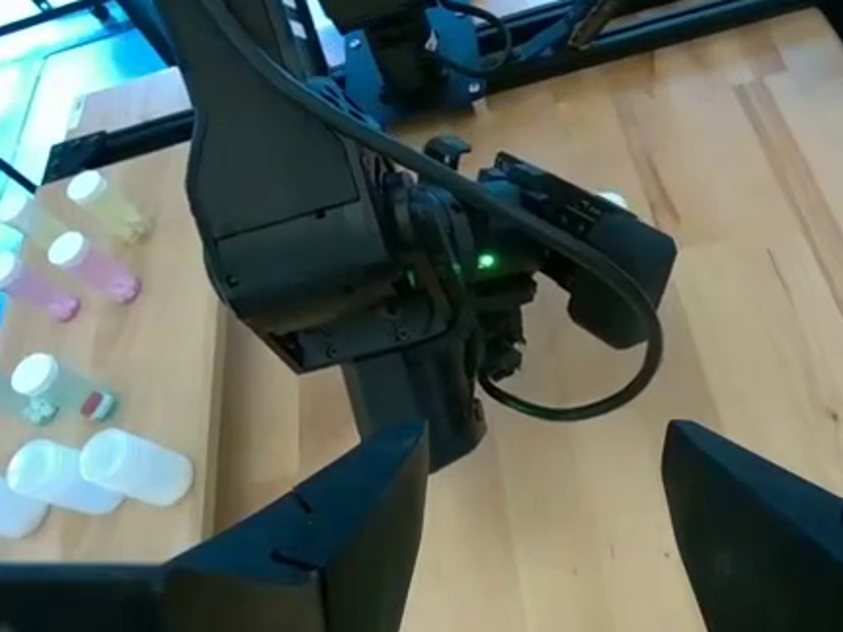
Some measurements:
finger-to-small bottle @ (45, 381) gap:
40 centimeters
